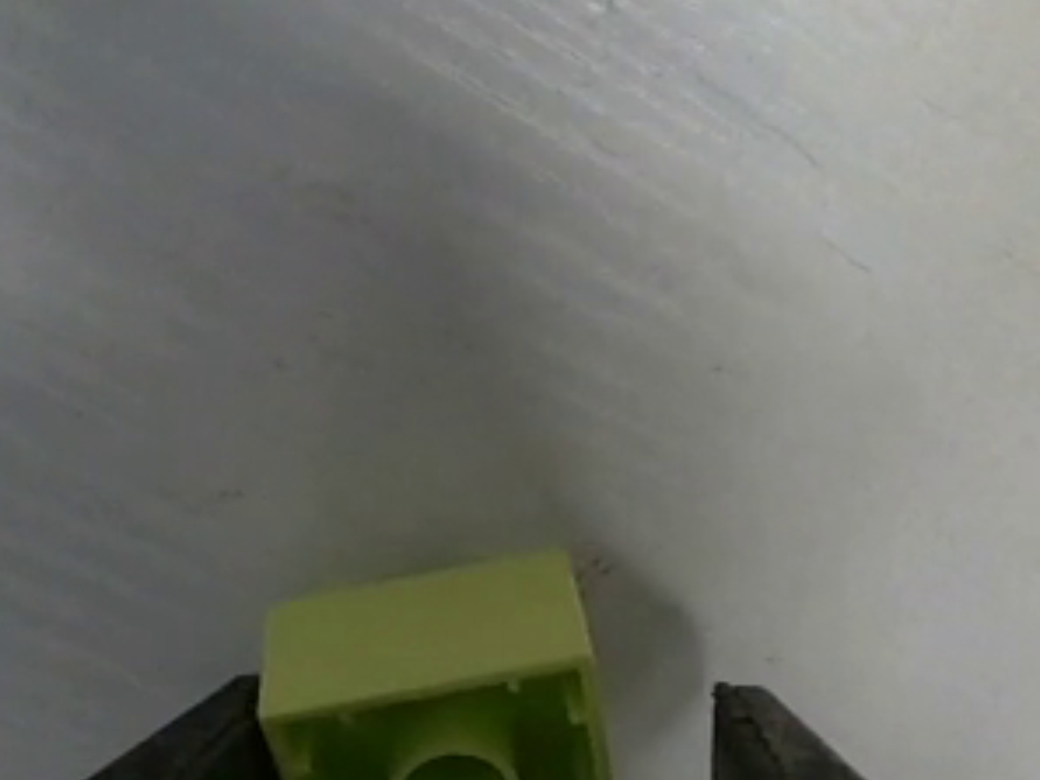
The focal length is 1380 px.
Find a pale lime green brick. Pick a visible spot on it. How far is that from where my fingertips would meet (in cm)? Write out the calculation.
Where the fingertips would meet: at (495, 713), depth ≈ 14.9 cm
Pale lime green brick: at (425, 701), depth ≈ 13.9 cm
Forward = object depth - fingertip depth = 13.9 - 14.9 = -1.0 cm
Right of the fingertips ≈ -0.7 cm
Down from the fingertips ≈ -0.2 cm
Total distance = √(forward² + right² + down²) = √((-1.0)² + (-0.7)² + (-0.2)²) = 1.2 cm
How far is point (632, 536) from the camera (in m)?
0.149
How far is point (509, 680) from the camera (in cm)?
12.9
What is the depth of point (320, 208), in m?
0.126
